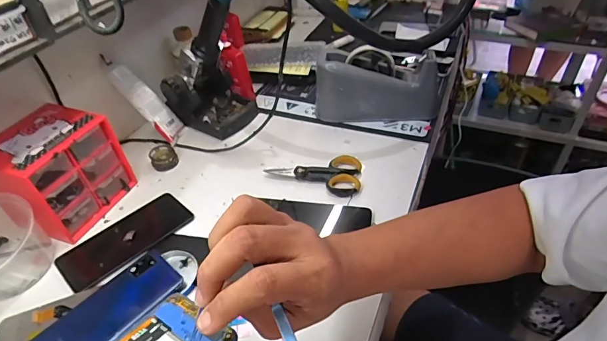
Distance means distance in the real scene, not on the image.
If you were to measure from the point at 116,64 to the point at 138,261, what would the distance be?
32.9 cm

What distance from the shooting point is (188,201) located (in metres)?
0.56

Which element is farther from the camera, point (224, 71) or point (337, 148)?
point (224, 71)

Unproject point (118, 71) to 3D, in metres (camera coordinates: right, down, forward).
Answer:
(-0.283, -0.152, 0.629)

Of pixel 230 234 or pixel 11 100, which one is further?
pixel 11 100

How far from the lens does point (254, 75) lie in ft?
2.58

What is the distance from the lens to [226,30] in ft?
2.75

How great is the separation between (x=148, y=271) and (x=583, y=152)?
4.994 ft

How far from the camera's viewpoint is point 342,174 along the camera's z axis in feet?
1.84

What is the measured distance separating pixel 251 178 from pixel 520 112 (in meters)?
1.18

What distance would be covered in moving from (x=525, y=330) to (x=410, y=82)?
2.990ft

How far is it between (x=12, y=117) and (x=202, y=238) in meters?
0.30

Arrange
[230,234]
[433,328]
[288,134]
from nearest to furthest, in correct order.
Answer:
[230,234]
[433,328]
[288,134]

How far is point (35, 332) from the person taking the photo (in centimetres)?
42.5

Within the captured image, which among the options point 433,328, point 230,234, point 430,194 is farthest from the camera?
point 430,194

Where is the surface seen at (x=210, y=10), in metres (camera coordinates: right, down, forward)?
(-0.128, -0.222, 0.562)

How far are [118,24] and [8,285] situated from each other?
387mm

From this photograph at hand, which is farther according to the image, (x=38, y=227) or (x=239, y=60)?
(x=239, y=60)

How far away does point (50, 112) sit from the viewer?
0.54m

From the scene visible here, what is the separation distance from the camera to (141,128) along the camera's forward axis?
70.8 cm

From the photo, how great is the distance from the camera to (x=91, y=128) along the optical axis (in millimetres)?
513

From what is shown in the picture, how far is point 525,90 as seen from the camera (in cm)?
139.6

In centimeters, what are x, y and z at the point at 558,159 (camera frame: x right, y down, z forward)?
(93.1, -4.0, 139.9)
